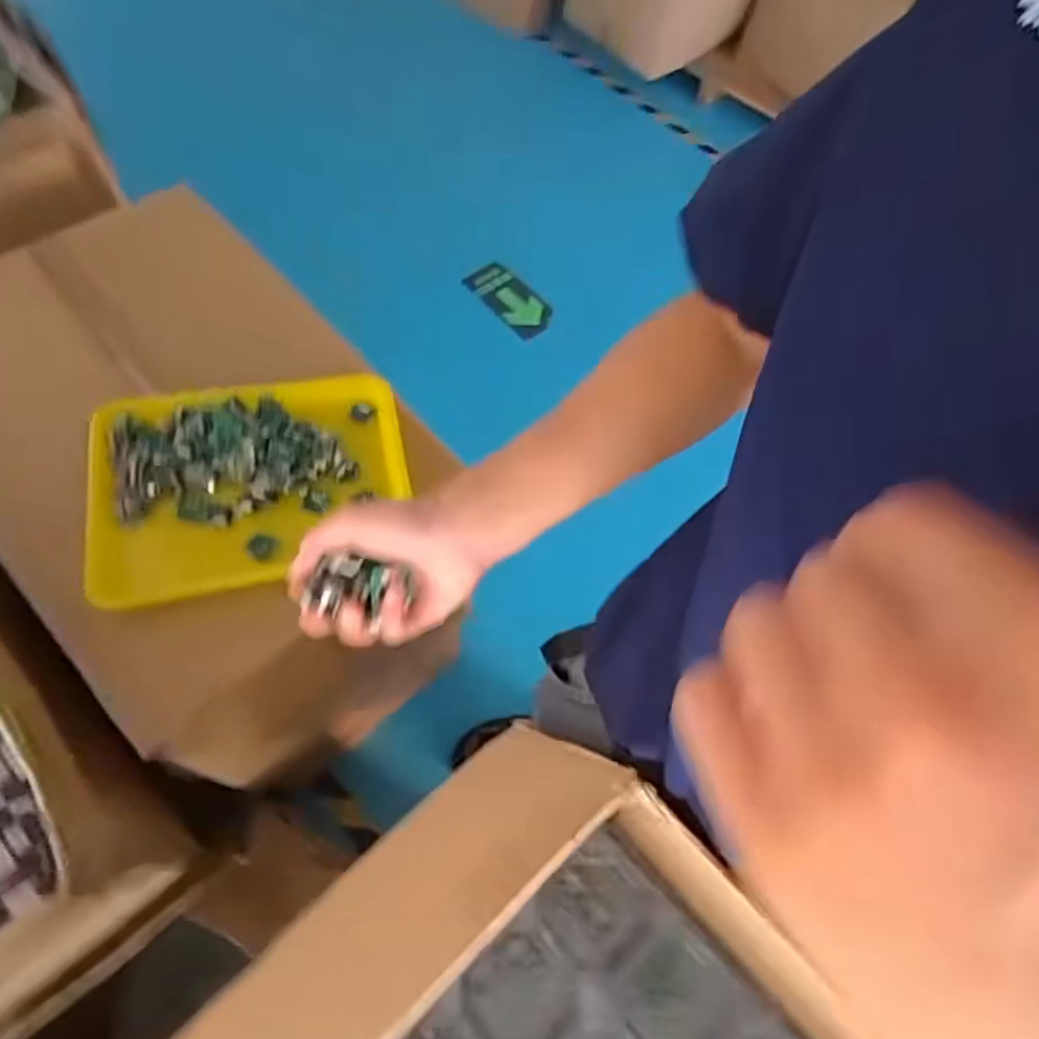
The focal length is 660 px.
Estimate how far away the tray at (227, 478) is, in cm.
73.4
